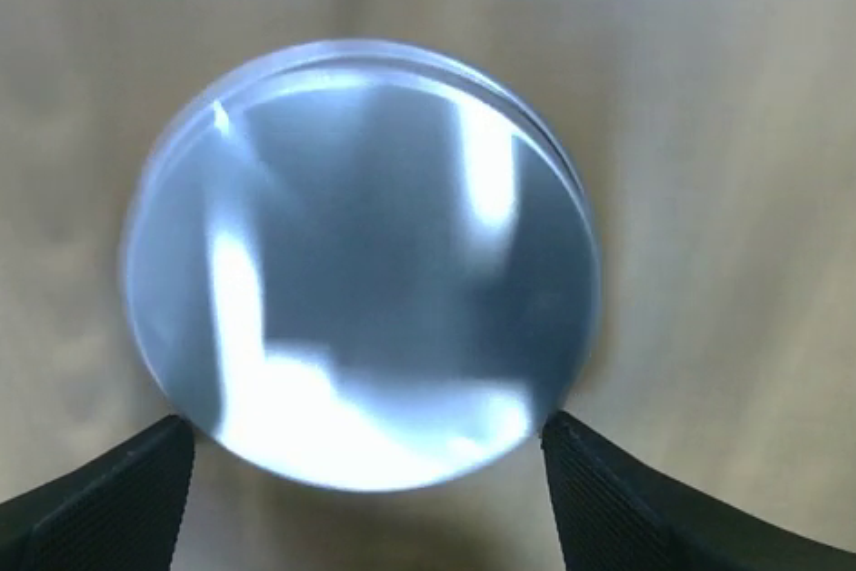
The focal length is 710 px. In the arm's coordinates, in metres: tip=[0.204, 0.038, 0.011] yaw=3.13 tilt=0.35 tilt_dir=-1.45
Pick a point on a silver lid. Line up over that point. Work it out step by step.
Silver lid: pixel (361, 245)
Spot straight below the gripper: (364, 433)
Gap right in the image ≈ 0.001 m
Gap up in the image ≈ 0.046 m
Image right, in the arm's axes = (cos(yaw), sin(yaw)) = (cos(3.13), sin(3.13)) = (-1.000, 0.012)
Image up, in the arm's axes = (-sin(yaw), cos(yaw)) = (-0.012, -1.000)
Move = gap right · image right + gap up · image up = 0.001 · (-1.000, 0.012) + 0.046 · (-0.012, -1.000) = (-0.002, -0.046) m
New position = tip + move = (0.204, 0.038) + (-0.002, -0.046) = (0.202, -0.008) m
Length of the move = √((-0.002)² + (-0.046)²) = 0.046 m
Lined up before the move (within 0.02 m)? 0.046 ≥ 0.02, so no
